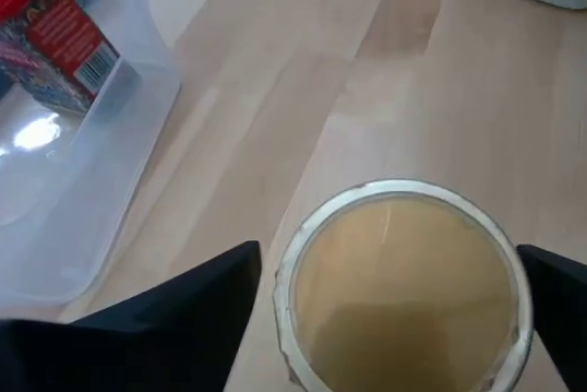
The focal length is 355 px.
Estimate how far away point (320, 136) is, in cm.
23.0
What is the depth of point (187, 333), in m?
0.069
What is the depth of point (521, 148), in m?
0.219
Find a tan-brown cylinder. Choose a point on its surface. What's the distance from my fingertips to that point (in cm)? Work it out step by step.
Where the fingertips would meet: at (379, 261), depth ≈ 11.0 cm
Tan-brown cylinder: at (398, 288), depth ≈ 8.6 cm
Forward = object depth - fingertip depth = 8.6 - 11.0 = -2.4 cm
Right of the fingertips ≈ 0.2 cm
Down from the fingertips ≈ 0.3 cm
Total distance = √(forward² + right² + down²) = √((-2.4)² + 0.2² + 0.3²) = 2.4 cm
